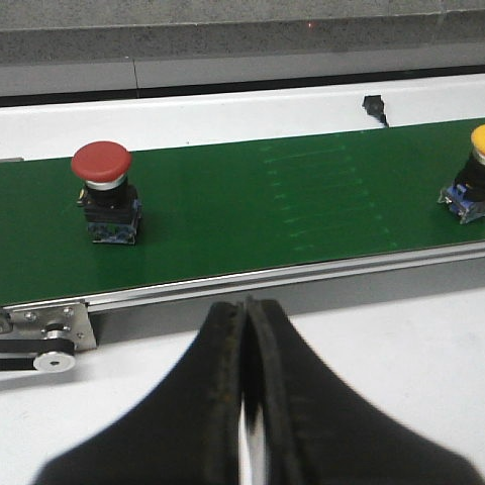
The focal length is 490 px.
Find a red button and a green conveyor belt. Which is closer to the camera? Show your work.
Red button: at (101, 161), depth ≈ 32.3 cm
Green conveyor belt: at (231, 207), depth ≈ 40.5 cm
Compare the depths: 32.3 < 40.5
Answer: red button
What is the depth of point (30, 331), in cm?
35.1
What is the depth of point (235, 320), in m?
0.107
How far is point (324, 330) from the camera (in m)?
0.412
